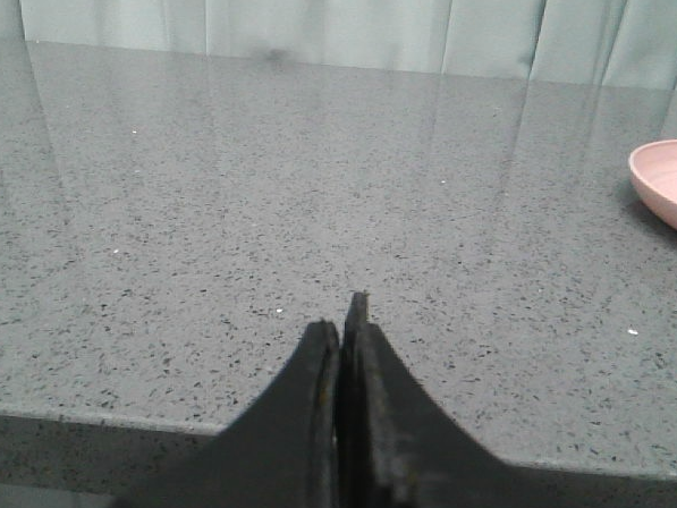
In this photo, of the point at <475, 324> and the point at <78, 163>, the one closer to the camera is the point at <475, 324>.
The point at <656, 451> has a depth from the camera of 0.191 m.
From the viewpoint of this photo, the point at <133, 299> is 0.254 m away.
The distance between the lens and the point at <120, 437> is 0.193 m.
Along the optical axis, the point at <643, 184> is offset behind the point at <223, 306> by 0.087 m.
Going straight from the point at <133, 299> to the point at <78, 163> covers 0.184 m.
